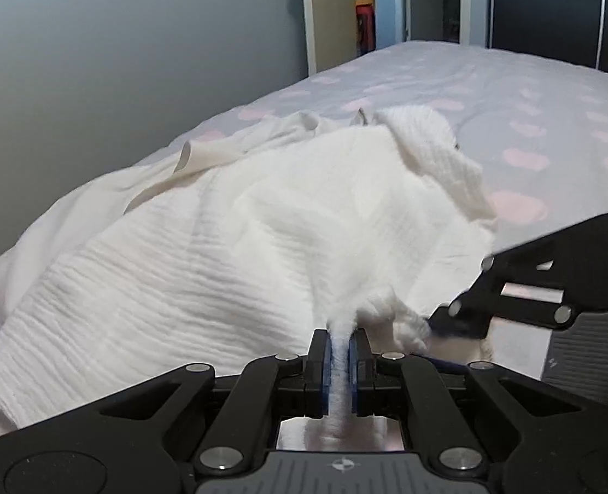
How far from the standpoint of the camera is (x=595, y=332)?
117mm

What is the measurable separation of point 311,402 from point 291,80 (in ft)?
7.178

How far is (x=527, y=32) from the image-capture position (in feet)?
5.859

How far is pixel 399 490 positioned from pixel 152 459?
0.041 metres

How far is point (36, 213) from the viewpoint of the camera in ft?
3.938

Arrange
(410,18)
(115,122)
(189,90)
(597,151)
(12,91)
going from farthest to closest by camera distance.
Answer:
(410,18) > (189,90) > (115,122) > (12,91) > (597,151)

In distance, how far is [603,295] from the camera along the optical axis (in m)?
0.119

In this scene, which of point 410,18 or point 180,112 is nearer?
point 180,112

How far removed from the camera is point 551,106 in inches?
26.01

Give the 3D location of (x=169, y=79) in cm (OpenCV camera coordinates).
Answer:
(-55.1, -66.5, 148.0)

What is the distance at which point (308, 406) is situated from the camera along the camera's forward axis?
9.5 cm

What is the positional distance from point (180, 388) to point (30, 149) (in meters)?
1.404

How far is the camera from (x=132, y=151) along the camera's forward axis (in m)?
1.467

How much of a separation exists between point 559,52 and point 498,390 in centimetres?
238.4

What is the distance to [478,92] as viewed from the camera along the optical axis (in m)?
0.735

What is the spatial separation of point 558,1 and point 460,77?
150.0 cm

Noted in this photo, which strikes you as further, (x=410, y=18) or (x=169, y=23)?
(x=410, y=18)

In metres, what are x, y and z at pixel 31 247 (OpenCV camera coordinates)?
(-0.316, 0.001, 0.396)

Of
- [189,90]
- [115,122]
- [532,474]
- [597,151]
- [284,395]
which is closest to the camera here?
[532,474]

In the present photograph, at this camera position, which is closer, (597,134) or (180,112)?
(597,134)

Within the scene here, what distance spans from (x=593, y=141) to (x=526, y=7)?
1810mm

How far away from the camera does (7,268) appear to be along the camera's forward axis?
1.237 feet

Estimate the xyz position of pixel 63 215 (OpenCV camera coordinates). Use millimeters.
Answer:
(-301, -38, 446)
